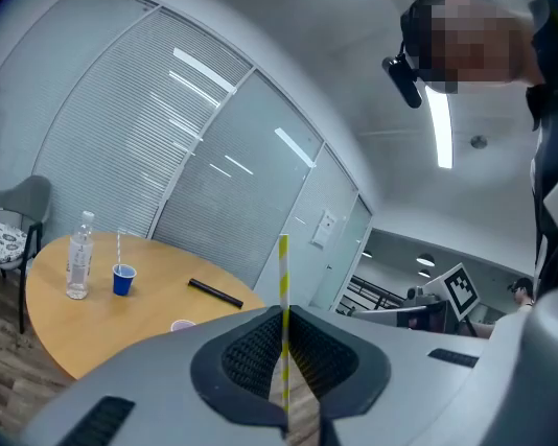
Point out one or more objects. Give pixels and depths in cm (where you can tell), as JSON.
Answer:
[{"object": "yellow-and-white striped straw", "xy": [284, 272], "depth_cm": 10.2}, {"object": "blue cup", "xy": [123, 278]}]

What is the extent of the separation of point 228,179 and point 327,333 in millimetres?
1324

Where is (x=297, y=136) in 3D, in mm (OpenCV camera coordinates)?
(187, -910, 1533)

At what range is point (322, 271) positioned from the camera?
2.246m

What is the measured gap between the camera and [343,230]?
2.340 meters

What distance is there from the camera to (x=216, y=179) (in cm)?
119.2

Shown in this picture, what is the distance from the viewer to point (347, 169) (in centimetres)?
204.7

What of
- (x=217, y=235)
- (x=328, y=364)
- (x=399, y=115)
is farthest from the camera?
(x=399, y=115)

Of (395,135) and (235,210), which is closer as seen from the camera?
(235,210)

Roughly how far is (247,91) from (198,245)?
139.2cm

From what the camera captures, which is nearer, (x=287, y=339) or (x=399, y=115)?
(x=287, y=339)

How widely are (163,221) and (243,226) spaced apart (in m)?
0.660

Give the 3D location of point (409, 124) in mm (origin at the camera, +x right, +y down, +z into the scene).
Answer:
(1906, -1474, 1715)

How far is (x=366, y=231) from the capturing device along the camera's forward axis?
2.839 m

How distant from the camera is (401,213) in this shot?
8.542ft

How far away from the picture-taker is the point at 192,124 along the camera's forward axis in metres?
0.996

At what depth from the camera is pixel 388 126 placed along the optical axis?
77.83 inches

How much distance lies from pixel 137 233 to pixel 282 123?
155.9 centimetres
